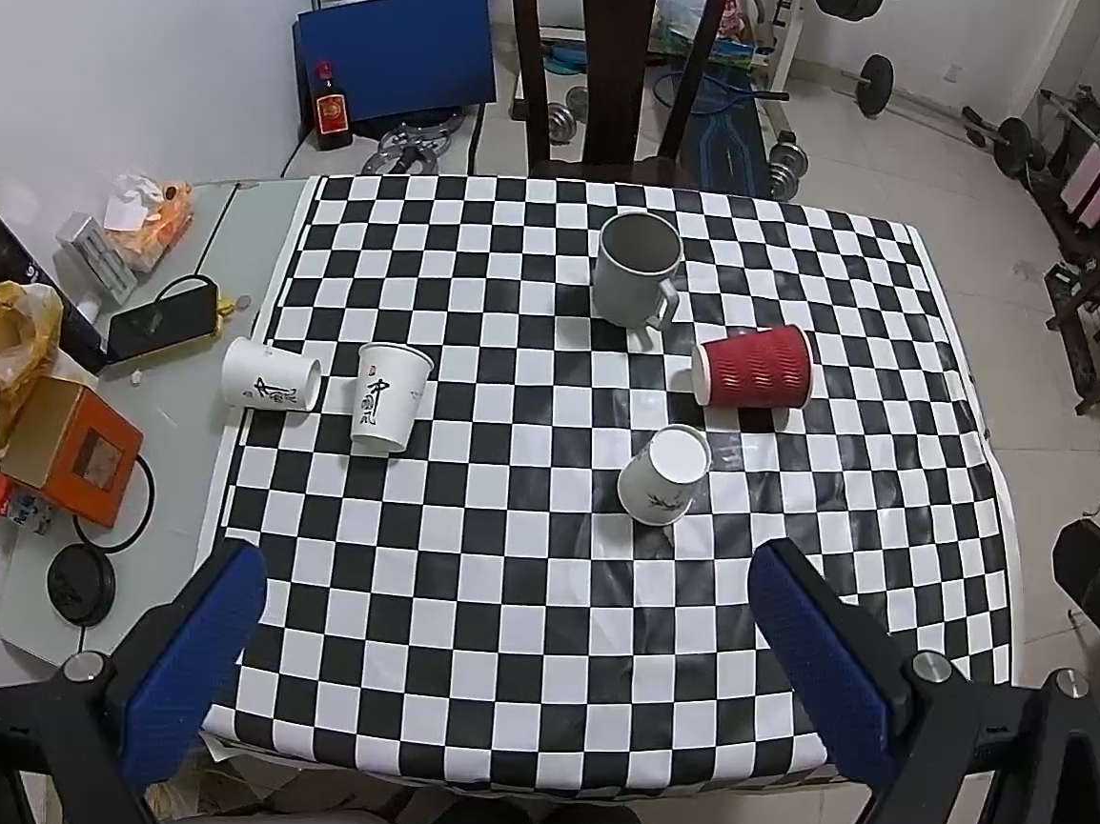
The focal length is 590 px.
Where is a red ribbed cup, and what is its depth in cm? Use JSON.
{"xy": [762, 367], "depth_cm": 51.6}
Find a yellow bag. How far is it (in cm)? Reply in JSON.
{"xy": [4, 341], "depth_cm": 42.2}
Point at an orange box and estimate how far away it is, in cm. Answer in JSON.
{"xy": [72, 449], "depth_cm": 44.5}
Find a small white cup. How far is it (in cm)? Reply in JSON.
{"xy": [661, 483], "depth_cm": 45.3}
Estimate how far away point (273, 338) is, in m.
0.620
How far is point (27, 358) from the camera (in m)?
0.419
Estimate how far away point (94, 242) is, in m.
0.573
